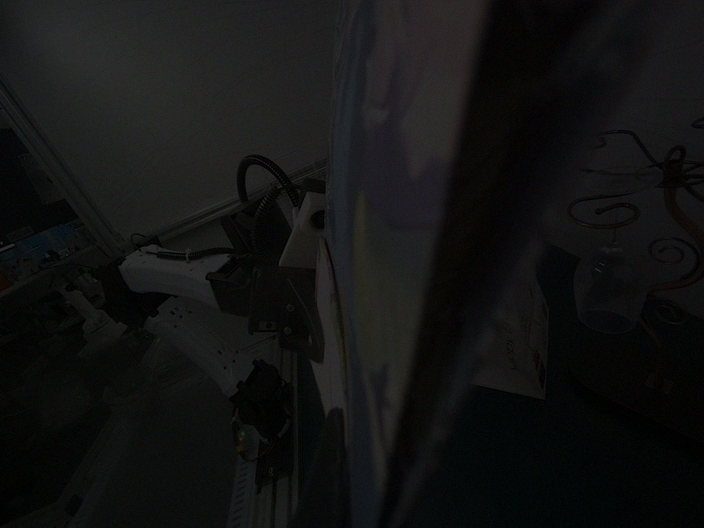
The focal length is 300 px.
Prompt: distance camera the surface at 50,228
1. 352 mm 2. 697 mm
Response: 2.

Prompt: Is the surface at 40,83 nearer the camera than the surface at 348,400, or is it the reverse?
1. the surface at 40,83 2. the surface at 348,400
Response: 2.

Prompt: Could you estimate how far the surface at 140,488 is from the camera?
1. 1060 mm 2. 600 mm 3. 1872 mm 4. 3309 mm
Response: 2.

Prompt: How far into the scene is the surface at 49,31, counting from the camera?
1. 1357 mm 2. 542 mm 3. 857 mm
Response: 2.

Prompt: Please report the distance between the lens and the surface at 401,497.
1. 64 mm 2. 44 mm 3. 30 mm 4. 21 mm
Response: 1.

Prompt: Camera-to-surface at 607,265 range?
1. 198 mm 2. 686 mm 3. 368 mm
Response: 3.

